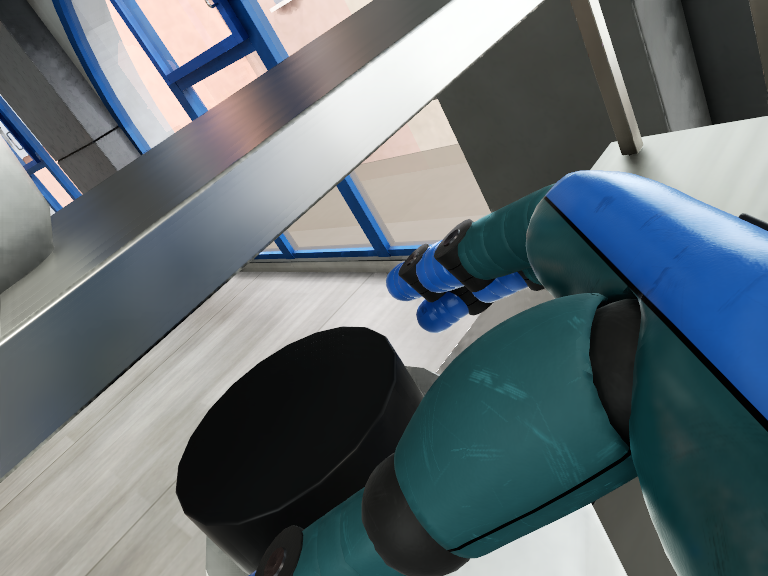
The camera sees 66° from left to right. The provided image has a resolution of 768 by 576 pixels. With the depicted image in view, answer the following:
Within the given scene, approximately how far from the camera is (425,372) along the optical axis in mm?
217

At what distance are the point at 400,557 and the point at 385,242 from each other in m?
2.79

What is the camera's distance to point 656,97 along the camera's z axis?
1289mm

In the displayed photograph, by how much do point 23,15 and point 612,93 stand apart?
150.46 inches

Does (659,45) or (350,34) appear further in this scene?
(659,45)

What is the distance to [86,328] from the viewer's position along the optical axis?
168 mm

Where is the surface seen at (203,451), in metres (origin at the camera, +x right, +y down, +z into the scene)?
(-0.058, 0.052, 0.189)

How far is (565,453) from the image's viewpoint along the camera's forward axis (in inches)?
3.22

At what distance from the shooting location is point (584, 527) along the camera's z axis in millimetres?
185

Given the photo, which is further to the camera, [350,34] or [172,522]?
[172,522]

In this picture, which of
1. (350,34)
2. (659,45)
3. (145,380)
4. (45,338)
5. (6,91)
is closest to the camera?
(45,338)

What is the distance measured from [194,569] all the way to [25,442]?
206.0 cm

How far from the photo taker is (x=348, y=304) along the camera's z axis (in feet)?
9.66

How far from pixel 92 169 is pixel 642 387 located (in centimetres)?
456.6

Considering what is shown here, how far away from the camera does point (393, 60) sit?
243 mm

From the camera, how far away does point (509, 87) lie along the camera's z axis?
4.909 ft

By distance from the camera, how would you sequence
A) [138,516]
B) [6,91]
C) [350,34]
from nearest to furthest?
[350,34] < [138,516] < [6,91]

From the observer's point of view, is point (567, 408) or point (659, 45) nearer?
point (567, 408)

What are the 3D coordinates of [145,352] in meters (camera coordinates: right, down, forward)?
(-0.073, 0.020, 0.180)

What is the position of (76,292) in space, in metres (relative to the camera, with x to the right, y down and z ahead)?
(-0.087, 0.001, 0.166)

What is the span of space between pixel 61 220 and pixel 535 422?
1.042 feet

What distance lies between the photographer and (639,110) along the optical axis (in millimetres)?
1332
